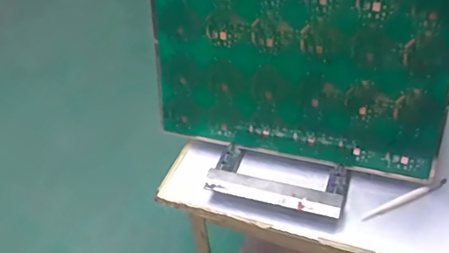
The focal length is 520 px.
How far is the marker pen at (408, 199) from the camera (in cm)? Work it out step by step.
Opposite edges: (362, 217), (446, 181)
Real size parallel to the image plane: about 13.2 cm
Size in the image = sqrt((446 - 362)^2 + (217 - 181)^2) = 91 px
Depth = focal length * real size / size in the image = 520 * 13.2 / 91 = 75.4 cm
